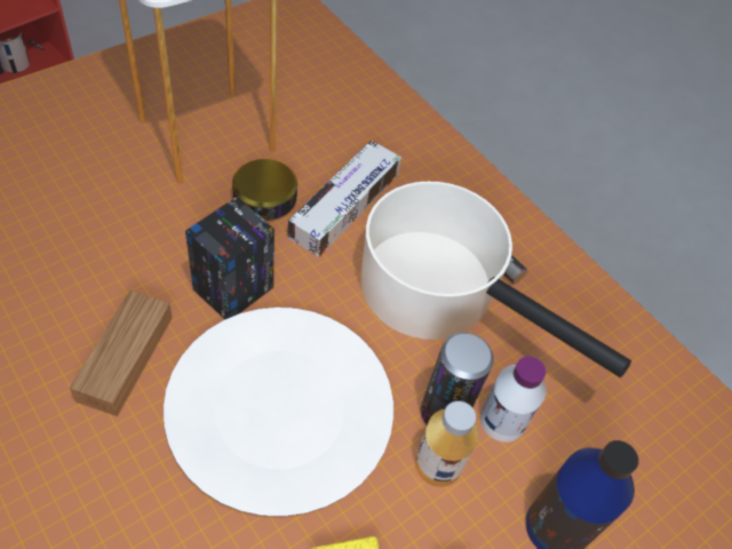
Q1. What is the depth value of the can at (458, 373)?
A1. 754mm

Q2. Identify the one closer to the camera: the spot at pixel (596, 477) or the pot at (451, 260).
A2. the spot at pixel (596, 477)

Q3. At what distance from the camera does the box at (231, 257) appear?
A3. 828mm

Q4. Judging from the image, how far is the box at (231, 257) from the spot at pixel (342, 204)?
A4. 214mm

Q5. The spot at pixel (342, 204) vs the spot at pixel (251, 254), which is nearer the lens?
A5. the spot at pixel (251, 254)

